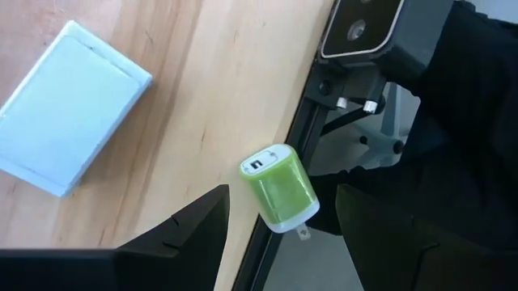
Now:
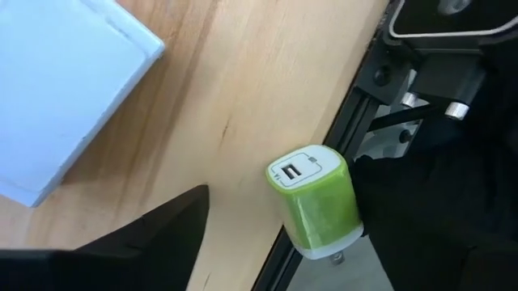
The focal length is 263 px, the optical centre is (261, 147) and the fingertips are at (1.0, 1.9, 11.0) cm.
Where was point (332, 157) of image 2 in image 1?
[286, 149]
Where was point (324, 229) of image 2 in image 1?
[285, 205]
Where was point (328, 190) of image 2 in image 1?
[282, 171]
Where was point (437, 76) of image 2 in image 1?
[357, 83]
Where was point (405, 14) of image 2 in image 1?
[329, 41]
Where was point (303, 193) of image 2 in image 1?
[263, 178]
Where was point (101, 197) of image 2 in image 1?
[110, 194]
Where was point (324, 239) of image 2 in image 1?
[286, 213]
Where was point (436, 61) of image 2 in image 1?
[355, 73]
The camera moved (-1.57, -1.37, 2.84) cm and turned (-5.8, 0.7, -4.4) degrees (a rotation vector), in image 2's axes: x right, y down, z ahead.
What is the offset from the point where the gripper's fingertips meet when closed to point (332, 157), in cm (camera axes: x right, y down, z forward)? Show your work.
Match in image 1: (286, 149)
Lens distortion: small
Corrected for the turn = (286, 149) rotated by (5.8, -0.7, 4.4) degrees = (284, 124)
Parallax in x = 284 - 332 = -48 px
Pixels from centre = 284 - 261 = 23 px
Depth = (focal length · move right - pixels from centre · move ahead) / parallax = (263 · (-1.57) - 23 · 2.84) / (-48) = (-412.91 - 65.32) / (-48) = -478.23 / (-48) = 10.0 cm
Right of the camera = (x - centre x) · depth / focal length = (332 - 261) · 10.0 / 263 = 2.7 cm
Down from the camera = (y - centre y) · depth / focal length = (157 - 147) · 10.0 / 263 = 0.4 cm
From the fingertips = (right, down, depth) - fingertips = (2.7, 0.4, 10.0) - (1.0, 1.9, 11.0) = (1.7, -1.5, -1.0) cm
Would the fingertips close on that exact spot? maybe
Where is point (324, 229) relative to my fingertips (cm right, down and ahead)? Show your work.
Match in image 1: (285, 205)
Lens distortion: small
Corrected for the turn = (285, 205) rotated by (5.8, -0.7, 4.4) degrees = (278, 179)
Parallax in y = 179 - 229 = -50 px
Pixels from centre = 179 - 147 = 32 px
Depth = (focal length · move down - pixels from centre · move ahead) / parallax = (263 · (-1.37) - 32 · 2.84) / (-50) = (-360.31 - 90.88) / (-50) = -451.19 / (-50) = 9.0 cm
Right of the camera = (x - centre x) · depth / focal length = (324 - 261) · 9.0 / 263 = 2.2 cm
Down from the camera = (y - centre y) · depth / focal length = (229 - 147) · 9.0 / 263 = 2.8 cm
From the fingertips = (right, down, depth) - fingertips = (2.2, 2.8, 9.0) - (1.0, 1.9, 11.0) = (1.2, 0.9, -2.0) cm
Would the fingertips close on that exact spot? yes
